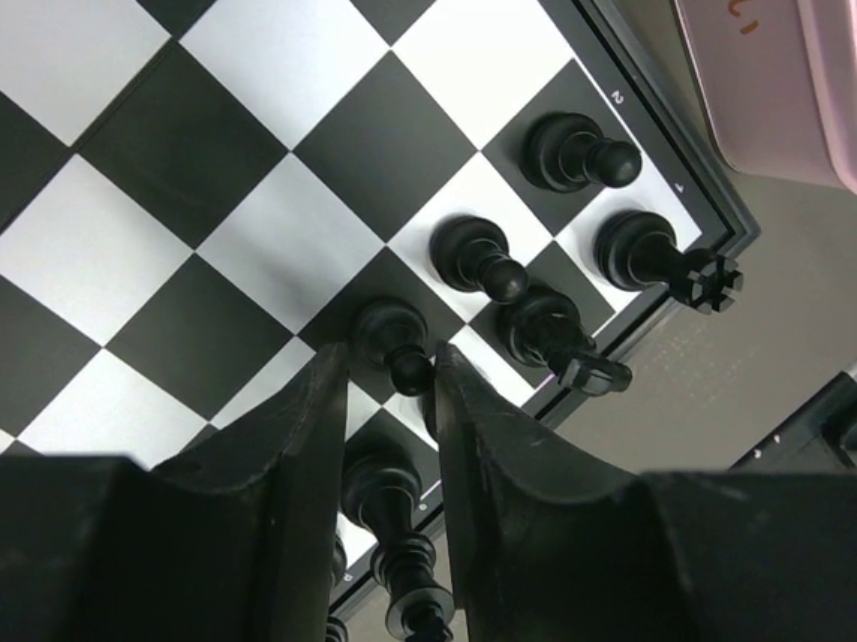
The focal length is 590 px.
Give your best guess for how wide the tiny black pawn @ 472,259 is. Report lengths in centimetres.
About 2.0cm.
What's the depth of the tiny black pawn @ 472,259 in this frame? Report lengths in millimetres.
The depth is 152mm.
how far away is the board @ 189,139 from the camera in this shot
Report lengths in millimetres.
It's about 141mm away.
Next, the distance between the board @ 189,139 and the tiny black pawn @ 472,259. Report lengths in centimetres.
Just about 7.6cm.
